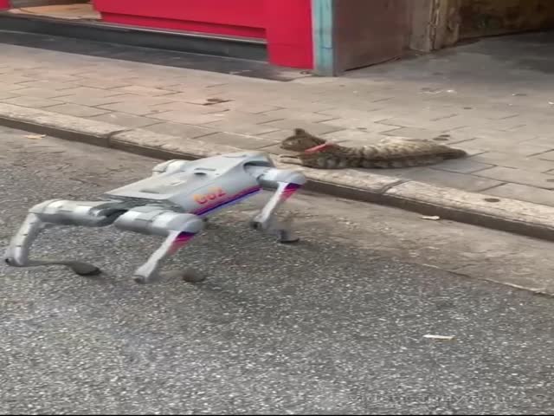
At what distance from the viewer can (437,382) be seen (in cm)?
318

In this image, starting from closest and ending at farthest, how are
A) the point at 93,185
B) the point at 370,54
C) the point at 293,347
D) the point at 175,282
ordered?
the point at 293,347 < the point at 175,282 < the point at 93,185 < the point at 370,54

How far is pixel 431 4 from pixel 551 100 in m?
2.60

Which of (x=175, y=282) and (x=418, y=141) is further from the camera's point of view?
(x=418, y=141)

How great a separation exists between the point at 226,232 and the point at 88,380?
5.70 feet

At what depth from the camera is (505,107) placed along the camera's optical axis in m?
7.58

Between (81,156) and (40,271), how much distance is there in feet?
8.47

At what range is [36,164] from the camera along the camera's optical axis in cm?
654

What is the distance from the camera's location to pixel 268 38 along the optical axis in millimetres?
9828

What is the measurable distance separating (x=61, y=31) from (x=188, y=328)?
385 inches

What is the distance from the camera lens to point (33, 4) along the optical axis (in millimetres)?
14148

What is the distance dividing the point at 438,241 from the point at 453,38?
20.7 ft

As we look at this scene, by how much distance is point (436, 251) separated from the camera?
4.54 metres

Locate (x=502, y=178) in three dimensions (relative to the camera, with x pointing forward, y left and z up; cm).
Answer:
(548, -141, 19)

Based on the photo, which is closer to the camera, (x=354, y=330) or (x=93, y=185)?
(x=354, y=330)

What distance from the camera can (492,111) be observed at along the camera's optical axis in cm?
743

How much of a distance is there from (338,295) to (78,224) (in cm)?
124

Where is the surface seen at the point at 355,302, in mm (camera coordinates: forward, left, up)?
(3893, -347, -420)

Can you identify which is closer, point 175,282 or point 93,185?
point 175,282

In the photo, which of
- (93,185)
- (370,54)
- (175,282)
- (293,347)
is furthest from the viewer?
(370,54)

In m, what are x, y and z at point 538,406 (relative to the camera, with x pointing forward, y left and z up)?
(3.02, -0.90, -0.68)

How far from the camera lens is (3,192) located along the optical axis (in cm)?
576

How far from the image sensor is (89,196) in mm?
5637
